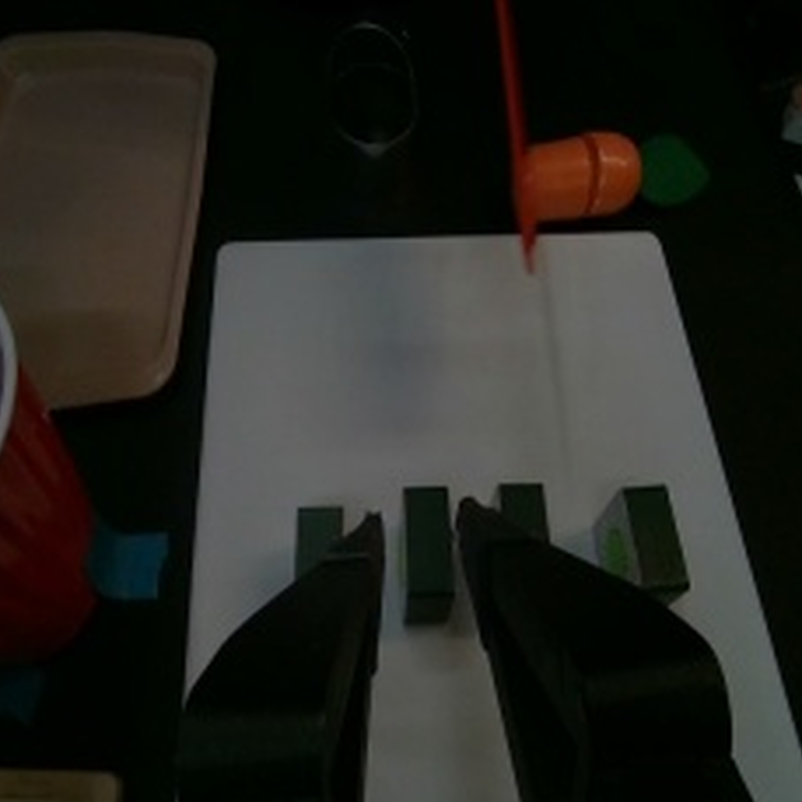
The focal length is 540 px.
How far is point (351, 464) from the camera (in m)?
0.26
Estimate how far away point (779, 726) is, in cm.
22.8
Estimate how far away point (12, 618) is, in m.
0.19
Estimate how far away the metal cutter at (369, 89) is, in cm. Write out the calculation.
Real size ≈ 5.4 cm
Opposite edges: (330, 89), (415, 89)
Size in the image = 415 - 330 = 85 px
Depth = focal length × real size / size in the image = 540 × 5.4 / 85 = 34.3 cm
